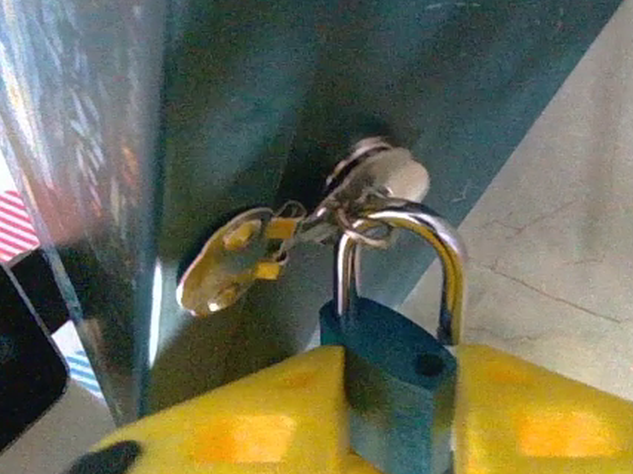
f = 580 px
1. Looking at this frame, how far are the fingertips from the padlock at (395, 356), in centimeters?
0.7 cm
